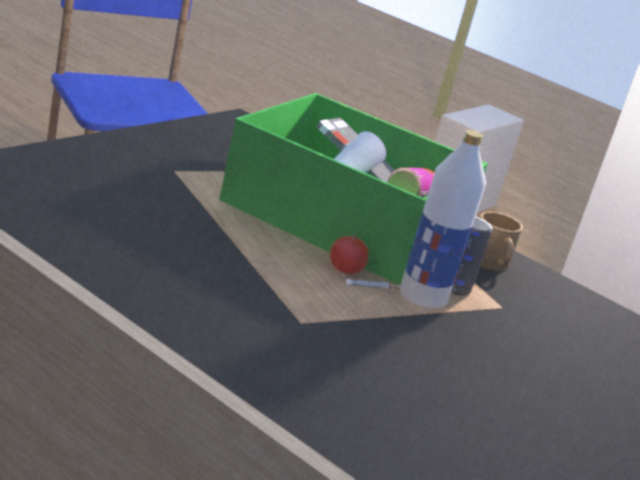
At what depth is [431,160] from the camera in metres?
2.119

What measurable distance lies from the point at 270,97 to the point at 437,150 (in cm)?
307.5

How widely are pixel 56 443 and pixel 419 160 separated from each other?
1.108m

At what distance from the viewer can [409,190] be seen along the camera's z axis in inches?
75.53

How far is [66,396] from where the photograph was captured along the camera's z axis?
3.929 feet

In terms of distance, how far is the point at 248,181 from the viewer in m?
1.993

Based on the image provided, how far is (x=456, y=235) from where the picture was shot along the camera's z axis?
70.21 inches

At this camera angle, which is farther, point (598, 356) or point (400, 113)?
point (400, 113)

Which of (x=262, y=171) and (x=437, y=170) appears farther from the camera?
(x=262, y=171)

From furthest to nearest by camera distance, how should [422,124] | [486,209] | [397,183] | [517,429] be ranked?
[422,124] > [486,209] > [397,183] > [517,429]

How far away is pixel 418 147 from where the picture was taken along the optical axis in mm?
2125

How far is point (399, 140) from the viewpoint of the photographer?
2142mm

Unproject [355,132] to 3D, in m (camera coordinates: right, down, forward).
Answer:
(0.073, -0.222, 2.187)

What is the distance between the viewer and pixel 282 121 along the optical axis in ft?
6.962

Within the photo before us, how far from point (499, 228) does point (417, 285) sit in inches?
10.56

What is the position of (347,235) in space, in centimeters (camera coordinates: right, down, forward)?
(5.0, -0.8, 191.6)

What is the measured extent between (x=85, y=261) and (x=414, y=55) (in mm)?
4960

